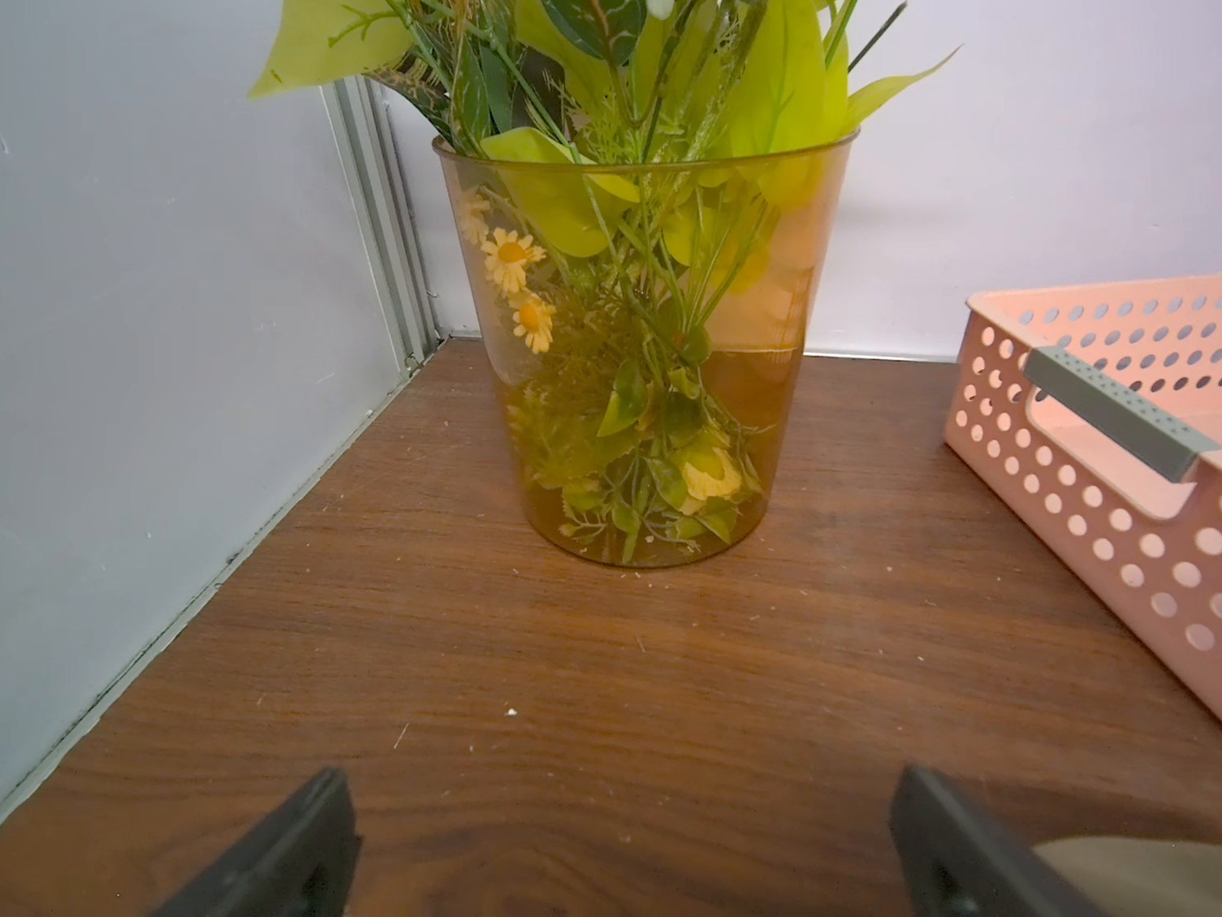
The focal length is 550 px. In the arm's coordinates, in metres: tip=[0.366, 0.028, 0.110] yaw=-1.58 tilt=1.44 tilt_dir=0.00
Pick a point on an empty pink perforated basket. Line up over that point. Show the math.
Empty pink perforated basket: pixel (1184, 533)
Where the gripper would land: below the image
Gap right in the image ≈ 0.212 m
Gap up in the image ≈ 0.106 m
Image right, in the arm's axes = (cos(yaw), sin(yaw)) = (cos(-1.58), sin(-1.58)) = (-0.009, -1.000)
Image up, in the arm's axes = (-sin(yaw), cos(yaw)) = (1.000, -0.009)
Move = gap right · image right + gap up · image up = 0.212 · (-0.009, -1.000) + 0.106 · (1.000, -0.009) = (0.104, -0.213) m
Target = tip + move = (0.366, 0.028) + (0.104, -0.213) = (0.470, -0.185) m
Length of the move = √(0.104² + (-0.213)²) = 0.237 m
Already lined up (within 0.02 m)? 0.237 ≥ 0.02, so no
